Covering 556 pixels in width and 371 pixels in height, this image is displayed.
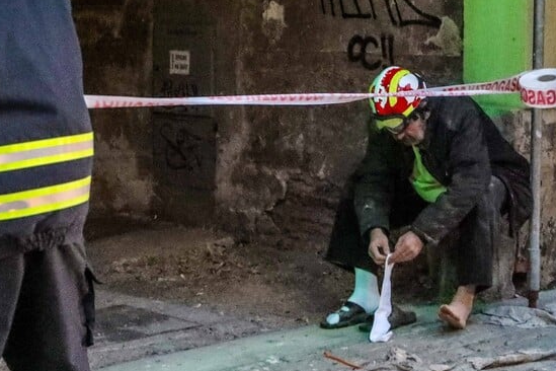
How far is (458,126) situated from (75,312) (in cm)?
289

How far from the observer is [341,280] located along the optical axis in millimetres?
6904

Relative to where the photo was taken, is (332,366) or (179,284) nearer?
(332,366)

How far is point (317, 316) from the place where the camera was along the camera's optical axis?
20.5 ft

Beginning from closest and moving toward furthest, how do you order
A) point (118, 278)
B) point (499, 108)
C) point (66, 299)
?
point (66, 299) < point (499, 108) < point (118, 278)

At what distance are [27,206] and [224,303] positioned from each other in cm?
382

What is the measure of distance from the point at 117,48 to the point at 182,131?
2.93 feet

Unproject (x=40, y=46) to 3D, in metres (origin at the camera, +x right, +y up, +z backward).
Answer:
(-0.58, 0.34, -2.83)

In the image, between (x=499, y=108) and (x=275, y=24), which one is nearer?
(x=499, y=108)

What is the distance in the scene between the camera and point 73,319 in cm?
304

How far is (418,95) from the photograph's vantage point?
5422mm

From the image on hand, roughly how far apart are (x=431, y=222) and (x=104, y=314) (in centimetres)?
197

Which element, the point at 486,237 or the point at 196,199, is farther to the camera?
the point at 196,199

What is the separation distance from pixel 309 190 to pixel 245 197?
1.99ft

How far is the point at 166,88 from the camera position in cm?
824

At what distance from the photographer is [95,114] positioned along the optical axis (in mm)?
8738

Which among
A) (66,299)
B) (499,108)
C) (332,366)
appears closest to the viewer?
(66,299)

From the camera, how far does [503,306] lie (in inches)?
231

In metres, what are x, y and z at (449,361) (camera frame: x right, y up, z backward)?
(0.75, -0.77, -5.08)

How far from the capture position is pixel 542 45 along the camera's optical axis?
5.83 meters

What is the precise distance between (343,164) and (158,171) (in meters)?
1.87

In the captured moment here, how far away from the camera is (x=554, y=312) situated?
229 inches

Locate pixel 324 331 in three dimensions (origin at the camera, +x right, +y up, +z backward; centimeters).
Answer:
(23, -72, -575)
